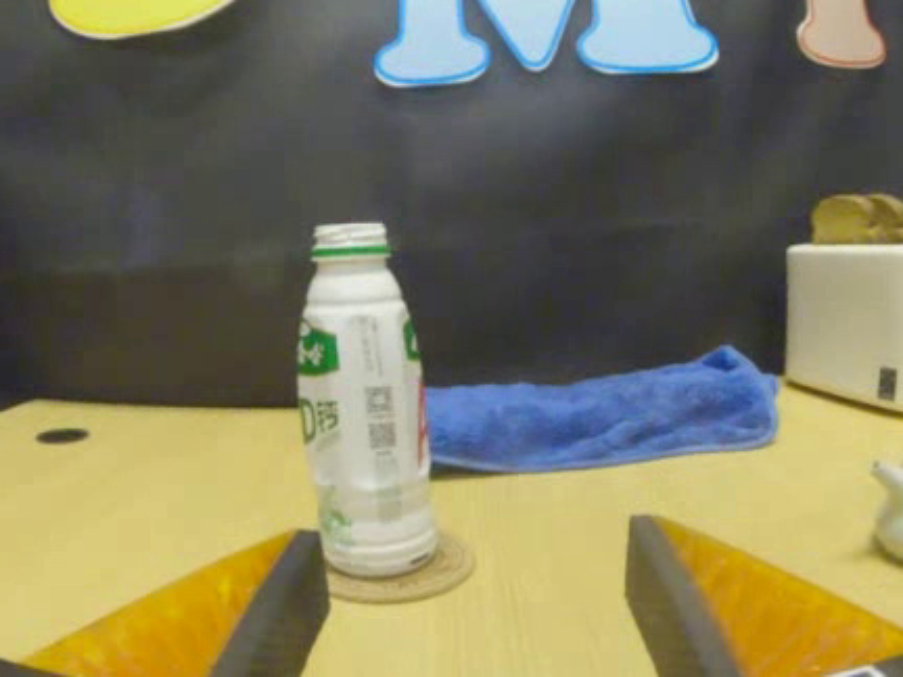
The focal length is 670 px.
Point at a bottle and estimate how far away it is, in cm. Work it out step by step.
Location: (364, 400)
Edge pixels: (300, 410), (422, 395)
Size in pixels = √((422 − 300)² + (410 − 395)²) = 123 px
Physical size ≈ 6.4 cm
Depth = focal length × physical size ÷ size in pixels = 670 × 6.4 ÷ 123 = 34.9 cm
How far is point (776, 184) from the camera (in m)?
0.717
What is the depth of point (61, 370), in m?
0.726
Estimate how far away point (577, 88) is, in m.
0.716
